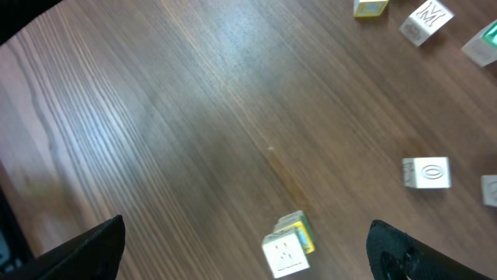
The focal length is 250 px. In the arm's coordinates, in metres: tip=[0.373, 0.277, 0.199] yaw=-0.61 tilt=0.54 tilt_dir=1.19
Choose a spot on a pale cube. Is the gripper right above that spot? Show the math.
Pale cube: pixel (427, 171)
Where the gripper would land: (271, 185)
Gap right in the picture ≈ 0.156 m
Gap up in the picture ≈ 0.019 m
Picture right, in the arm's axes = (cos(yaw), sin(yaw)) = (cos(-0.61), sin(-0.61)) = (0.820, -0.573)
Picture up, in the arm's axes = (-sin(yaw), cos(yaw)) = (0.573, 0.820)
Move = gap right * picture right + gap up * picture up = 0.156 * (0.820, -0.573) + 0.019 * (0.573, 0.820) = (0.139, -0.074) m
Target = tip + move = (0.373, 0.277) + (0.139, -0.074) = (0.512, 0.203) m
Length of the move = sqrt(0.139^2 + (-0.074)^2) = 0.157 m
Lined up (within 0.02 m)? 0.157 >= 0.02, so no
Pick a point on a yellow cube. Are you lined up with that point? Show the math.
Yellow cube: pixel (363, 12)
Where the gripper would land: (271, 185)
Gap right in the picture ≈ 0.109 m
Gap up in the picture ≈ 0.202 m
Picture right, in the arm's axes = (cos(yaw), sin(yaw)) = (cos(-0.61), sin(-0.61)) = (0.820, -0.573)
Picture up, in the arm's axes = (-sin(yaw), cos(yaw)) = (0.573, 0.820)
Move = gap right * picture right + gap up * picture up = 0.109 * (0.820, -0.573) + 0.202 * (0.573, 0.820) = (0.205, 0.103) m
Target = tip + move = (0.373, 0.277) + (0.205, 0.103) = (0.578, 0.380) m
Length of the move = sqrt(0.205^2 + 0.103^2) = 0.229 m
Lined up (within 0.02 m)? 0.229 >= 0.02, so no
